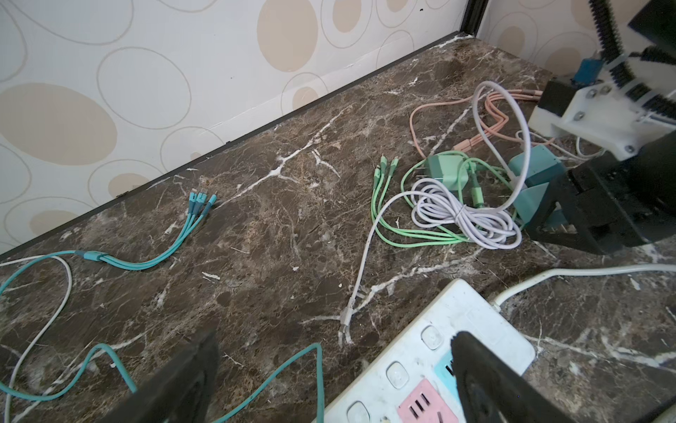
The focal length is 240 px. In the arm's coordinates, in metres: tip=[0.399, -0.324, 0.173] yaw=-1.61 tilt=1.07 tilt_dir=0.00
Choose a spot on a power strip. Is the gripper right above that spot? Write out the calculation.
Power strip: pixel (405, 390)
Where the gripper would land: (346, 371)
Gap right in the image ≈ 0.048 m
Gap up in the image ≈ -0.014 m
Image right, in the arm's axes = (cos(yaw), sin(yaw)) = (cos(-1.61), sin(-1.61)) = (-0.039, -0.999)
Image up, in the arm's axes = (-sin(yaw), cos(yaw)) = (0.999, -0.039)
Move = gap right * image right + gap up * image up = 0.048 * (-0.039, -0.999) + (-0.014) * (0.999, -0.039) = (-0.016, -0.047) m
Target = tip + move = (0.399, -0.324) + (-0.016, -0.047) = (0.383, -0.371) m
Distance to move = sqrt((-0.016)^2 + (-0.047)^2) = 0.050 m
Lined up (within 0.02 m)? 0.050 >= 0.02, so no
